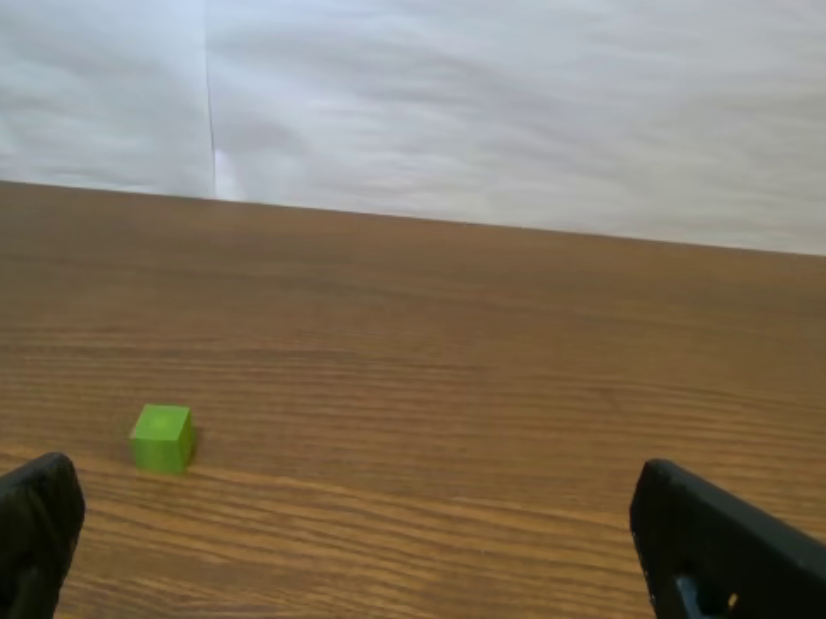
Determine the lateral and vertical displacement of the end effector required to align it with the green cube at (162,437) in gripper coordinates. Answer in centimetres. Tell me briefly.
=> Shift 10.7 centimetres to the left and 13.0 centimetres down.
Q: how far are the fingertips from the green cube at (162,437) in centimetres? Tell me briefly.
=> 23.5 centimetres, roughly.
